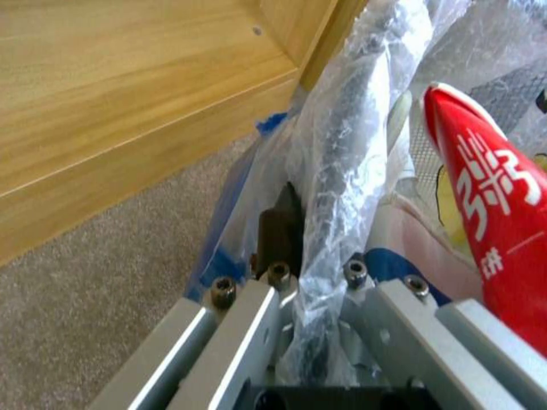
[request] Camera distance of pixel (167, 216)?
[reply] That's 33.7 cm.
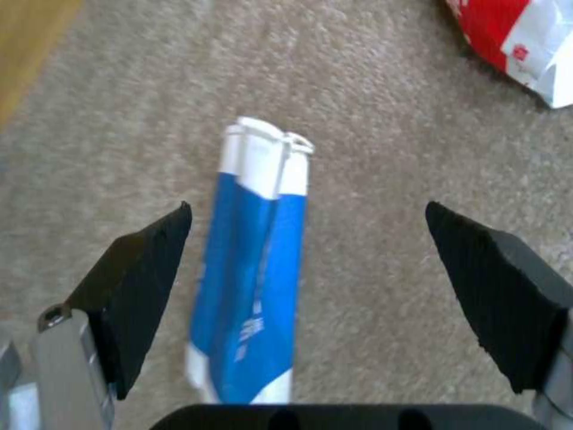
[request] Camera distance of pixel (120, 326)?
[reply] That's 7.6 cm.
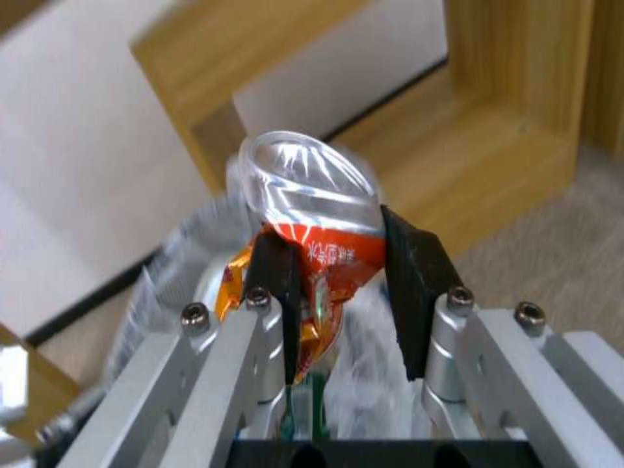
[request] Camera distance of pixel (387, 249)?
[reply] That's 12.2 cm.
